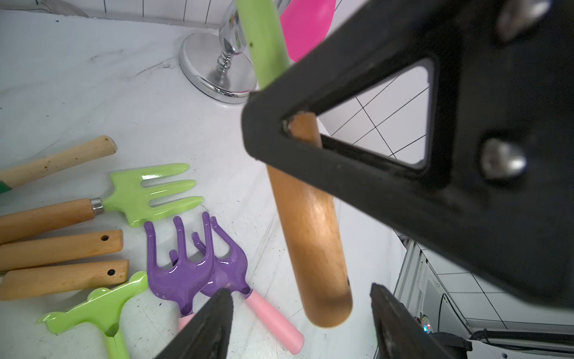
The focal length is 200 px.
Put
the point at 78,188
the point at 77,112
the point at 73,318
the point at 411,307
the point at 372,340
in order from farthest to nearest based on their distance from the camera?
the point at 411,307 → the point at 372,340 → the point at 77,112 → the point at 78,188 → the point at 73,318

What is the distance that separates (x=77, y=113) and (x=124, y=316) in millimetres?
231

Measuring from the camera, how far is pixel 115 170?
0.821 ft

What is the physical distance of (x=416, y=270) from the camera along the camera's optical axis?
0.533 m

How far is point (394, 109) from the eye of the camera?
1.612 ft

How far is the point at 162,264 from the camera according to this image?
241 millimetres

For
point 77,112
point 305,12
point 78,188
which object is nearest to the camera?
point 78,188

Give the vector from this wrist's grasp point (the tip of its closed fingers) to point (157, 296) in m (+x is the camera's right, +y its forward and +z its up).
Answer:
(-0.154, 0.129, -0.070)

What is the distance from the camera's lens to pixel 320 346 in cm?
31.6

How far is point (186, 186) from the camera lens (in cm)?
28.7

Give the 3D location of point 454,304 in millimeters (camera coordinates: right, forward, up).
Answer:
(453, 577, -334)

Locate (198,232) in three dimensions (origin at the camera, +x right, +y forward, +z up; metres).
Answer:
(-0.134, 0.276, -0.067)

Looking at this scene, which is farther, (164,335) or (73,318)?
(164,335)

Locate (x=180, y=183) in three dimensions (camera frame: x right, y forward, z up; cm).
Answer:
(-16.3, 28.3, -0.5)

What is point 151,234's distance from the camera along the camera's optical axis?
0.242 m

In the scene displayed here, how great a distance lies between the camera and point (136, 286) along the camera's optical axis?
215mm

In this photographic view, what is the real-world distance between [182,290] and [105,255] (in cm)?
8.8

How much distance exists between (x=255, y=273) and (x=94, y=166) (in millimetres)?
240

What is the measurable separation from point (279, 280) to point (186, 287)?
0.440 feet

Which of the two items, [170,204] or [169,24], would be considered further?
[169,24]

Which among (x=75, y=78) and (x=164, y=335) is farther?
(x=75, y=78)

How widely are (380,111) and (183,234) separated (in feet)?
1.616

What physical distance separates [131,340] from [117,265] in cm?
7.3

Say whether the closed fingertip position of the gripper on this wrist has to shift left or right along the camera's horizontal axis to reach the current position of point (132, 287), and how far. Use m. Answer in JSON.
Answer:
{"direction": "left", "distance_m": 0.173}

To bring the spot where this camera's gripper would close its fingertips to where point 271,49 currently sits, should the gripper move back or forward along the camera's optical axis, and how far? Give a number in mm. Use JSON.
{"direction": "back", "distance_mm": 24}

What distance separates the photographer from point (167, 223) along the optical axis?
10.25 inches

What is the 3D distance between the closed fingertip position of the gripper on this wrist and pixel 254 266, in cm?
22.9
